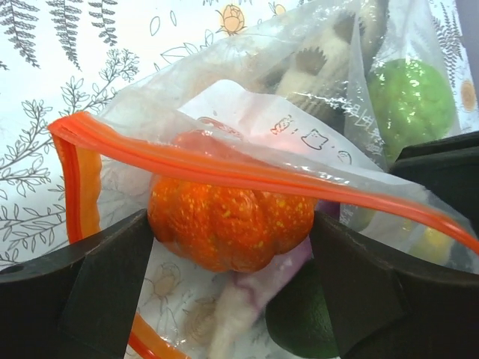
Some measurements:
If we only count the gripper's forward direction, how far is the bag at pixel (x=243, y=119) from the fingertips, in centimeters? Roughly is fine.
2 cm
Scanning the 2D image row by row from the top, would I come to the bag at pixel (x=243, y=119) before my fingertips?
yes
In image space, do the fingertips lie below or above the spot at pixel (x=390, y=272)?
above
